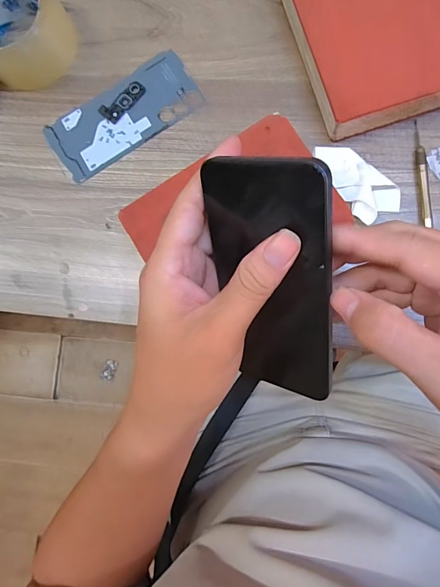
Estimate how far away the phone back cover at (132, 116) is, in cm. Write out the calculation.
Edges: (58, 159), (189, 75)
Real size ~ 15.2 cm
Size in pixels = sqrt((189 - 58)**2 + (159 - 75)**2) = 156 px
Focal length ~ 360 px
Distance from the camera = focal length * real size / size in pixels = 360 * 15.2 / 156 = 35.1 cm
